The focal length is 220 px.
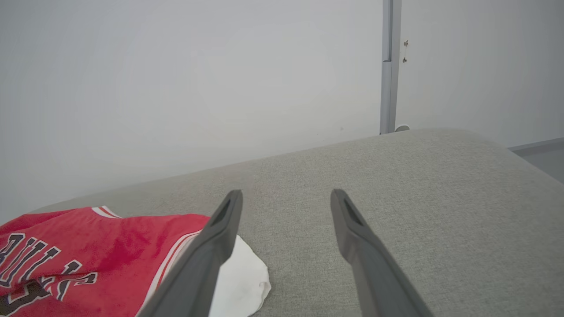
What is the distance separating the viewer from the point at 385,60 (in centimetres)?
54.7

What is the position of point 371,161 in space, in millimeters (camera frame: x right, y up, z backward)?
(148, -7, -358)

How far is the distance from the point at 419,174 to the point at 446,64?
45.5cm

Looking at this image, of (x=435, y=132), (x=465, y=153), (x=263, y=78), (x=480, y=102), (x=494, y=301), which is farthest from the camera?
(x=480, y=102)

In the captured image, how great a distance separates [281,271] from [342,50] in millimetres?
476

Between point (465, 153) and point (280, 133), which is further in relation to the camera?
point (280, 133)

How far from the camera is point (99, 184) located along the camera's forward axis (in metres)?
0.625

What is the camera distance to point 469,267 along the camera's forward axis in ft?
0.643

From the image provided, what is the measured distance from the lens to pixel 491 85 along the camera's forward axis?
0.616 m

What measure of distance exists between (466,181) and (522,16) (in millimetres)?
599

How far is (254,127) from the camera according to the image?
577 mm

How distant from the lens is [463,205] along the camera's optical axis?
0.253m

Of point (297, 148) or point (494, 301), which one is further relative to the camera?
point (297, 148)

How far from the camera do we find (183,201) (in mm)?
368

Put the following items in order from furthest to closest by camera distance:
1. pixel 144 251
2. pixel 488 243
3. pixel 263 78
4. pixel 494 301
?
1. pixel 263 78
2. pixel 144 251
3. pixel 488 243
4. pixel 494 301

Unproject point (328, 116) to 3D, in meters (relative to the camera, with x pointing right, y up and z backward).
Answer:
(0.125, 0.108, -0.578)

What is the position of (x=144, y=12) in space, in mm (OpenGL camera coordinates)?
(-276, 294, -430)

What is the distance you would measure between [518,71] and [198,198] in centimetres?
91.3

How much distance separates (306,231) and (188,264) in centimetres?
20.5

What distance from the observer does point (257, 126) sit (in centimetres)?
57.6

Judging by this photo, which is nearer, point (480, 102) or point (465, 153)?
point (465, 153)

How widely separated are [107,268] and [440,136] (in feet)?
1.778

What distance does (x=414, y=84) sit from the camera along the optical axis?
23.57 inches
